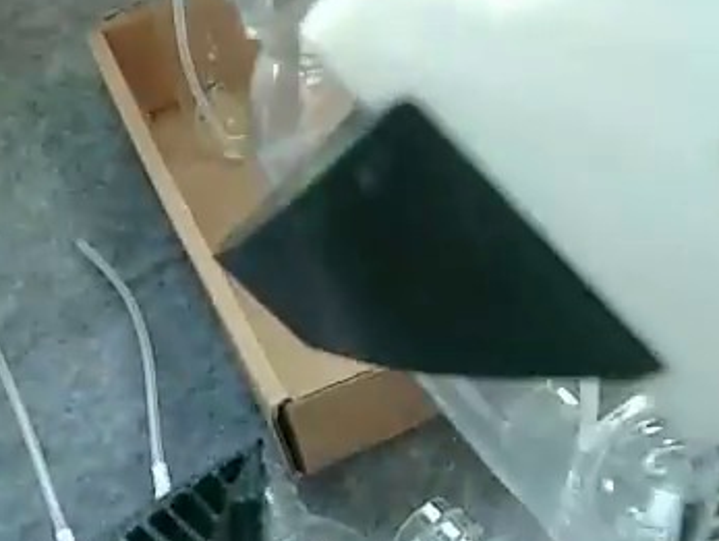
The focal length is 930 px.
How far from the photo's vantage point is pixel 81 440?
0.249m

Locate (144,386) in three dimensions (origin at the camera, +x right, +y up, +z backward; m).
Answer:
(-0.061, -0.032, -0.258)

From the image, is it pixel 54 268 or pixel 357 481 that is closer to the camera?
pixel 357 481

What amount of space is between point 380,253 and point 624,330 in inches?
0.75

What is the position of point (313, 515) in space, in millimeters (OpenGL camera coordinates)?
(-11, -62, -233)

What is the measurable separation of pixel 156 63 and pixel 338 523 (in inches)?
6.29

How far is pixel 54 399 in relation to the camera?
10.14 inches

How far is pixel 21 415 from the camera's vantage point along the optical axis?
0.254m

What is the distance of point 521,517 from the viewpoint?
0.230 m

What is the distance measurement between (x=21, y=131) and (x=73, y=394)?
0.110 m

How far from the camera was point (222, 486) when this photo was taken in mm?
120

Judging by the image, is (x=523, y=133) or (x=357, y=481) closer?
(x=523, y=133)

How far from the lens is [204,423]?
9.84 inches

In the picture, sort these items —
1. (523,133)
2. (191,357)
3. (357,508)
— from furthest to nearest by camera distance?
(191,357)
(357,508)
(523,133)

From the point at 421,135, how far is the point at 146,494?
19.6cm

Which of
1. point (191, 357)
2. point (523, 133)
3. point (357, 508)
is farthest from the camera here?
point (191, 357)

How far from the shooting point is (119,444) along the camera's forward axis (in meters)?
0.248

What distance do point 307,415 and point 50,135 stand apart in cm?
16.5

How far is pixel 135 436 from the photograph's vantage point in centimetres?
24.9

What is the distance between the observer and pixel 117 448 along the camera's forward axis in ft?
0.811

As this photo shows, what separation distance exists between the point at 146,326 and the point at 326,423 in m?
0.080

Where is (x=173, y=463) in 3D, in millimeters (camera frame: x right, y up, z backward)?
(-50, -51, -244)

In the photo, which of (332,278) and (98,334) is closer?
(332,278)
